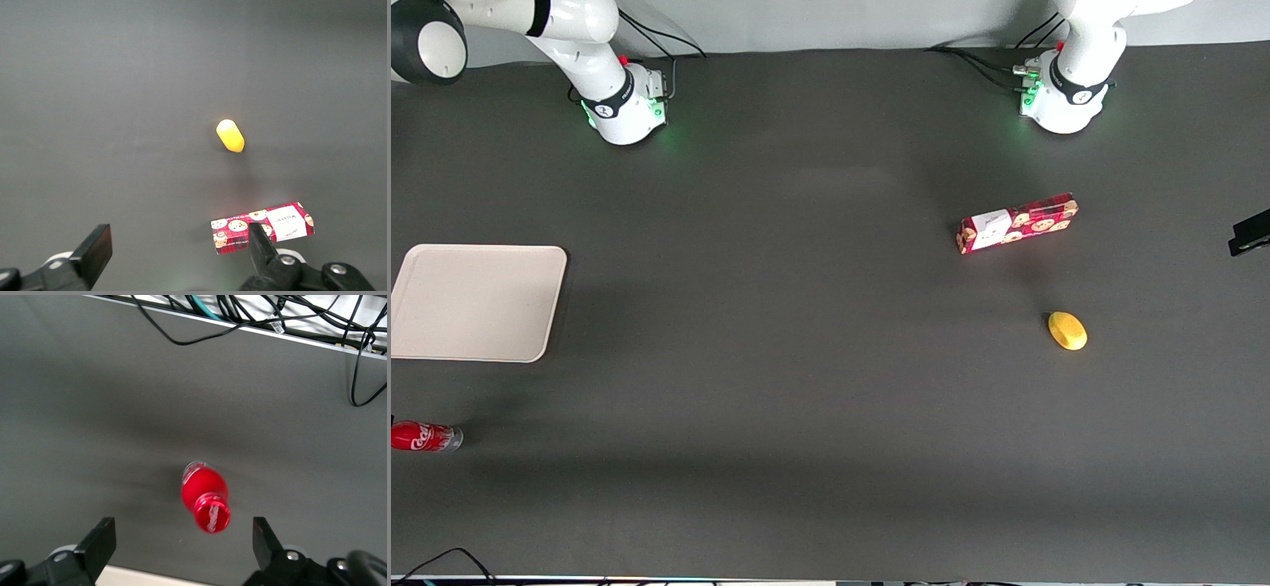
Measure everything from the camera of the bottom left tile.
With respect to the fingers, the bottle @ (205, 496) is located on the right.
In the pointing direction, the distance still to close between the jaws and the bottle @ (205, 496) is 3.9 cm.
